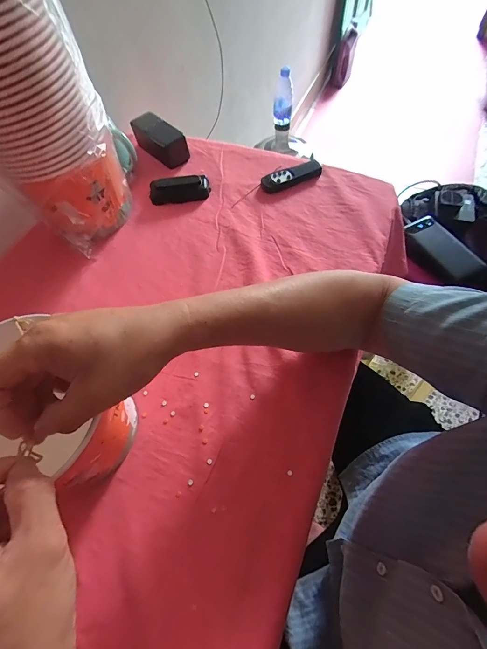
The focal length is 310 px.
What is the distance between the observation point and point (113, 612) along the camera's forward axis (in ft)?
0.958

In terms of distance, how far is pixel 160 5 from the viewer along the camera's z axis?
2.362ft

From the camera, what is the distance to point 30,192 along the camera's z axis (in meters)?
0.444

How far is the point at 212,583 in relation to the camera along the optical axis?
0.305 metres

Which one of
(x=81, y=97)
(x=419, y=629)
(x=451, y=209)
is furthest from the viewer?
(x=451, y=209)

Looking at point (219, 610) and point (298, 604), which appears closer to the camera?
point (219, 610)

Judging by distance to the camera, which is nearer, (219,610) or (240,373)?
(219,610)

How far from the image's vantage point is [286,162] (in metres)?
0.608

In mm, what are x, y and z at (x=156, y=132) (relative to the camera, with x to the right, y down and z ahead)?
(-173, -379, 613)

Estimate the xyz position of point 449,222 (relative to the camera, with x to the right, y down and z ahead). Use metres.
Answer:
(0.413, -0.205, 0.622)

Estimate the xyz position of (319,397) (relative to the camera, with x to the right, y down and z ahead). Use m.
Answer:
(0.096, 0.092, 0.389)

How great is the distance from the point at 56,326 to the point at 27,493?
0.104 metres

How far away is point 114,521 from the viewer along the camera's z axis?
33.4 cm

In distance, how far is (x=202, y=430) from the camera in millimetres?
371

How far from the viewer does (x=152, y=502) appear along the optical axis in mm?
342

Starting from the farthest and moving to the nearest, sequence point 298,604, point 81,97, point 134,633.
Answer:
1. point 298,604
2. point 81,97
3. point 134,633

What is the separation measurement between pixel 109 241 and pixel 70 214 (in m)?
0.075

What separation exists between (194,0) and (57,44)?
516mm

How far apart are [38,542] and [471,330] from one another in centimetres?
34.3

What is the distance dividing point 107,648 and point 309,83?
8.090ft

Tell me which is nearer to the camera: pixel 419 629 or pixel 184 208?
pixel 419 629

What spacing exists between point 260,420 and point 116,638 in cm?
23.6

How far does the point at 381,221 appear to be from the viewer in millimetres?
513
